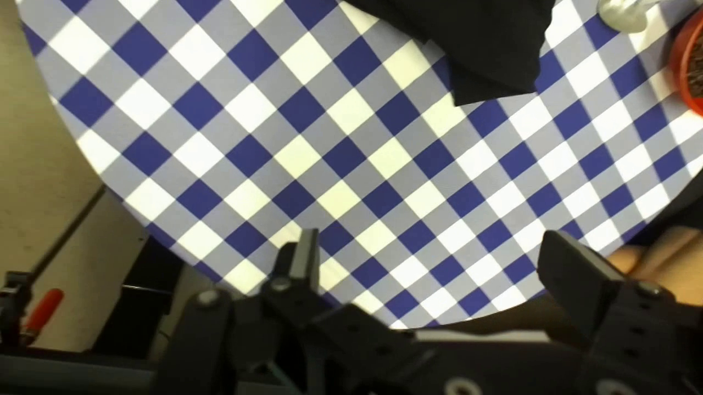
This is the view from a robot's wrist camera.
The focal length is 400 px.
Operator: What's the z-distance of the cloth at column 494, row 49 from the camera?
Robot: roughly 504 mm
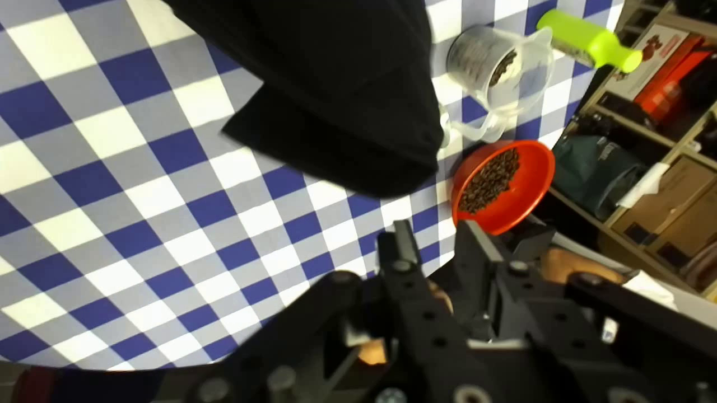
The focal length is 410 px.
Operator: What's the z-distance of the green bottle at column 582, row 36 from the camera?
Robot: roughly 459 mm
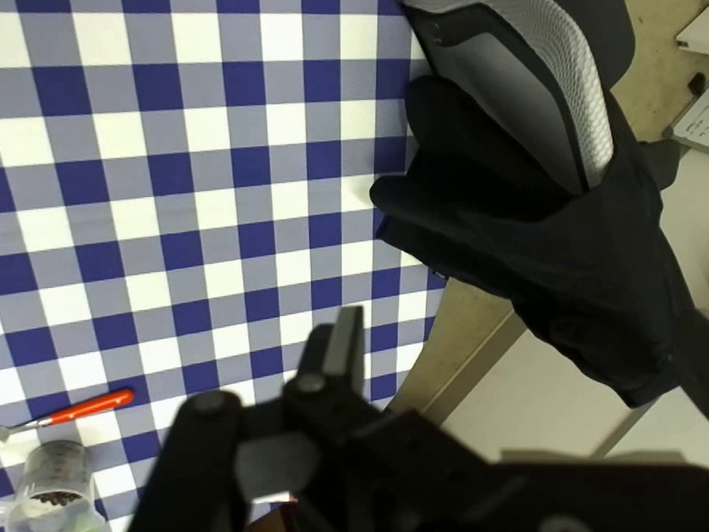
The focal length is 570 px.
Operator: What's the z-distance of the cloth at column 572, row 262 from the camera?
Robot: roughly 377 mm
